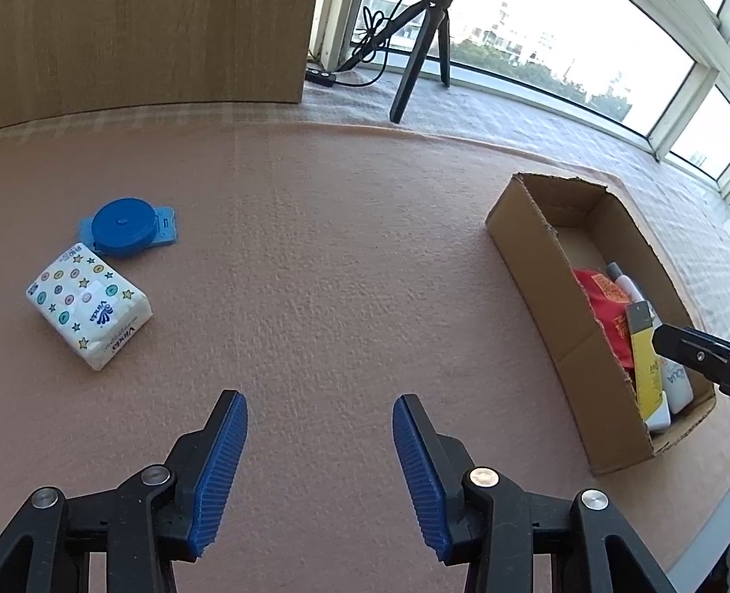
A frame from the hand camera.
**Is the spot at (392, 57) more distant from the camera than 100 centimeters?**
No

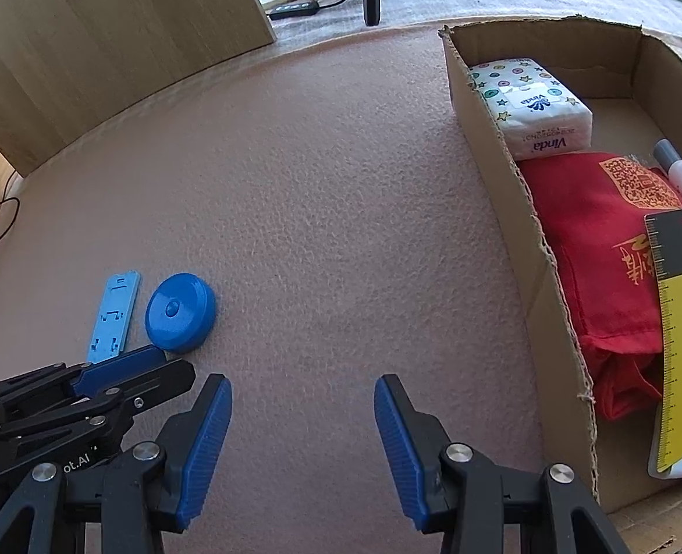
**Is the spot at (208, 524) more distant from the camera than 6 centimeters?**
Yes

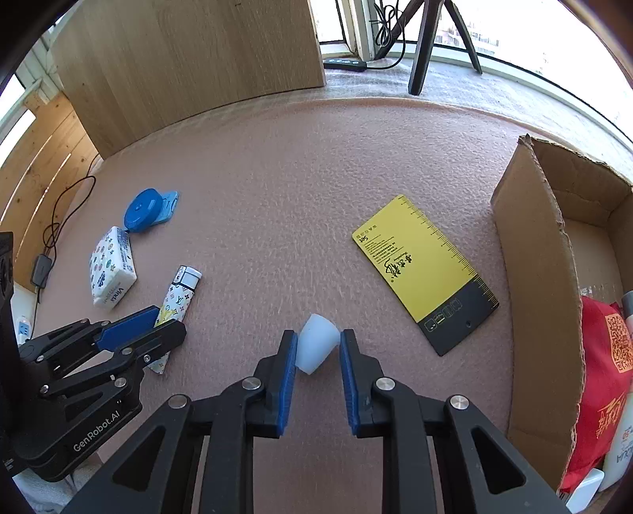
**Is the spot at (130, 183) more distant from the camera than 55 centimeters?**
No

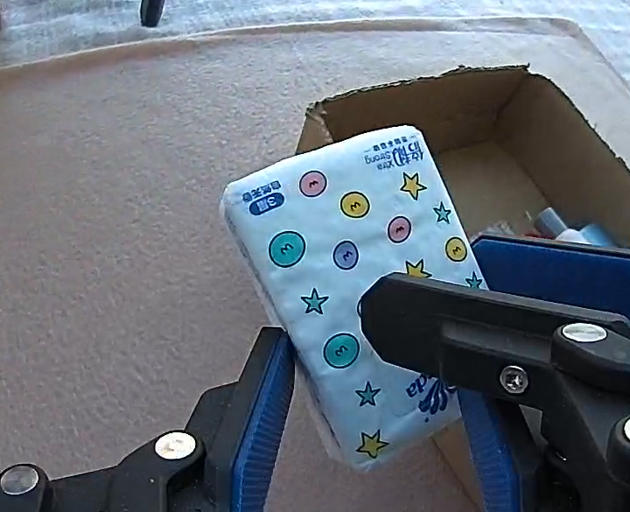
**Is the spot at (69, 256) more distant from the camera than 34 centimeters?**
No

